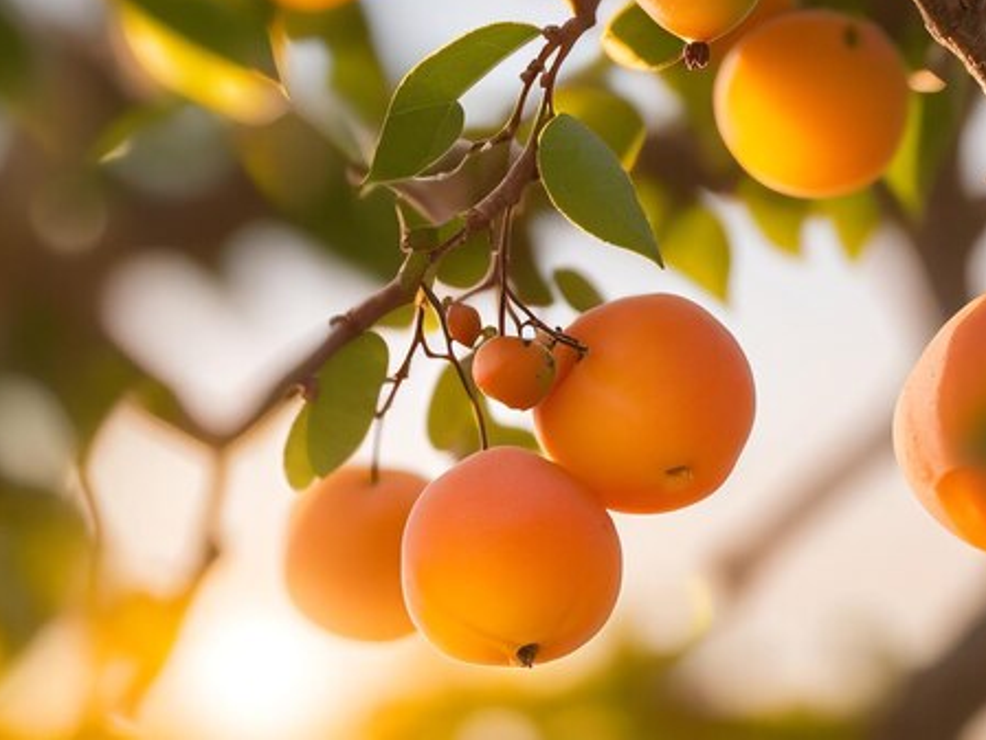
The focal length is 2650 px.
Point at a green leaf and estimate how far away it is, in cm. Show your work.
Pixel: (440, 99)
Edge pixels: (367, 183), (506, 23)
Apparent size = sqrt((506 - 367)^2 + (183 - 23)^2) = 212 px
True size ≈ 4.4 cm
Distance = focal length * true size / apparent size = 2650 * 4.4 / 212 = 55.0 cm
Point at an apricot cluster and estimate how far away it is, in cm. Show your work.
Pixel: (532, 506)
Edge pixels: (330, 629), (734, 343)
Apparent size = sqrt((734 - 330)^2 + (629 - 343)^2) = 495 px
True size ≈ 10.3 cm
Distance = focal length * true size / apparent size = 2650 * 10.3 / 495 = 55.1 cm
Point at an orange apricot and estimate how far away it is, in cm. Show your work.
Pixel: (651, 405)
Edge pixels: (604, 503), (695, 304)
Apparent size = sqrt((695 - 604)^2 + (503 - 304)^2) = 219 px
True size ≈ 4.6 cm
Distance = focal length * true size / apparent size = 2650 * 4.6 / 219 = 55.7 cm
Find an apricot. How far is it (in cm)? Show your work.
Pixel: (508, 561)
Edge pixels: (411, 517), (613, 607)
Apparent size = sqrt((613 - 411)^2 + (607 - 517)^2) = 221 px
True size ≈ 4.5 cm
Distance = focal length * true size / apparent size = 2650 * 4.5 / 221 = 54.0 cm
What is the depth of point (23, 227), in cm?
70.6
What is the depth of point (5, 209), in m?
0.696
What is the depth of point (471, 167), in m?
0.734
